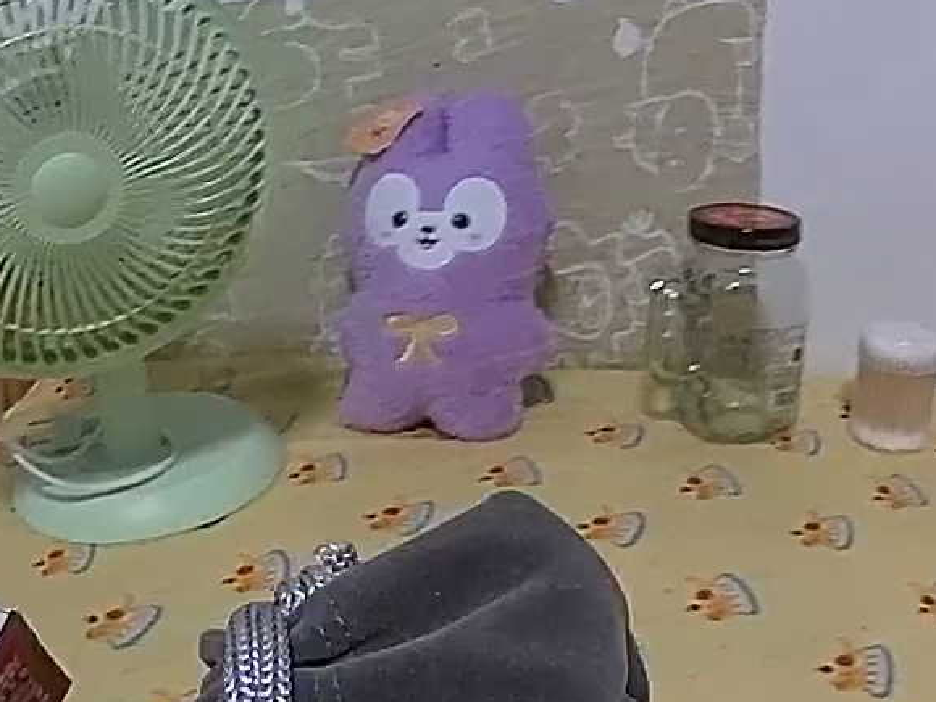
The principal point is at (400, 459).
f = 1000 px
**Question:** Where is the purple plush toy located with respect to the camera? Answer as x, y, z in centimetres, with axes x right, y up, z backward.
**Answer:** 3.0, 10.0, -61.2

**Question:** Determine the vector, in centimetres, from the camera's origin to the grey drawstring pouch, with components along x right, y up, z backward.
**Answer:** 0.8, -2.0, -10.8

